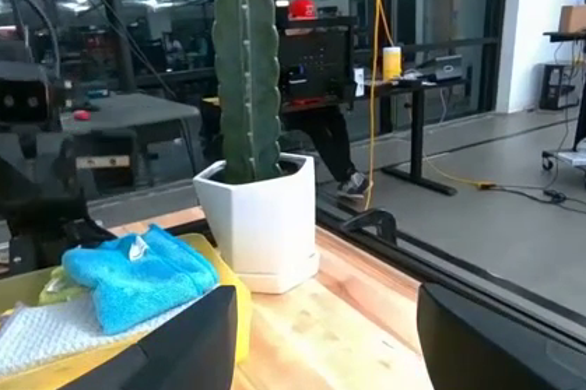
Best lateral move for the gripper to line up with the blue towel @ (x=146, y=285): left.
The cloth @ (x=46, y=331) reaches the blue towel @ (x=146, y=285) after moving, by the camera's directions, 80mm right, 37mm up and 18mm forward.
